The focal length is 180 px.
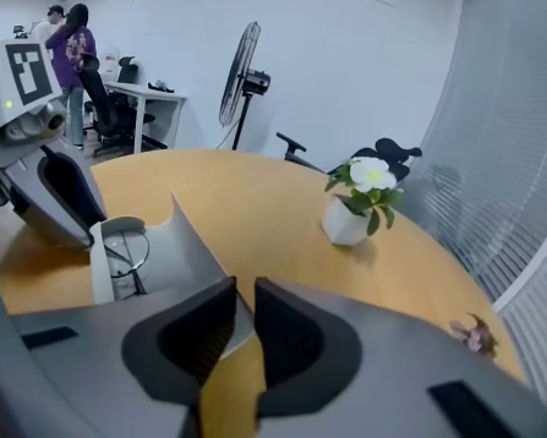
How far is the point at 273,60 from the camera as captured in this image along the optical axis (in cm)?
123.1

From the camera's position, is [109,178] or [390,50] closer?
[109,178]

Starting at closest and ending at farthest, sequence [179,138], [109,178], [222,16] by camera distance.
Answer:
[109,178], [222,16], [179,138]

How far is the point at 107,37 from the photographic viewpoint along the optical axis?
112.1 centimetres

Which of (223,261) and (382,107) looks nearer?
(223,261)

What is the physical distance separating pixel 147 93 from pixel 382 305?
6.661 feet

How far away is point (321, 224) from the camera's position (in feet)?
1.165

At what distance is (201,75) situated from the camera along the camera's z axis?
4.721ft

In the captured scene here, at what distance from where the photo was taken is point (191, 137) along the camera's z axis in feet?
5.899

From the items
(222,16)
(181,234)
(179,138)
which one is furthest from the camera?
(179,138)

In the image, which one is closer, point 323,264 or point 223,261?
point 223,261

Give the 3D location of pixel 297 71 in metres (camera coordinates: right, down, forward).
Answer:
(0.240, -1.204, 1.231)

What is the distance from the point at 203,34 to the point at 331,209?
7.203 ft

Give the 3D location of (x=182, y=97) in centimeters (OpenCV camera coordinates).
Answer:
(-97.4, -131.2, 156.9)

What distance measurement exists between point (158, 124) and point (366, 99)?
2.264 metres

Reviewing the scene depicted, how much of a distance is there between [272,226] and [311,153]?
1387 mm

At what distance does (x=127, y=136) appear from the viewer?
1.614m

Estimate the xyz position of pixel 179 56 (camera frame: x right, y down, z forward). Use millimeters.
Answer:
(-1010, -1768, 1372)

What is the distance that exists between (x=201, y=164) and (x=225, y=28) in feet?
6.171

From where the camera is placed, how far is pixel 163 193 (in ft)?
0.824

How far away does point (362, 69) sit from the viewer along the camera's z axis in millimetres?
1084

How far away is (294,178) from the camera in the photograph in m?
0.518

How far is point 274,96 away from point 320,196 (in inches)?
53.45
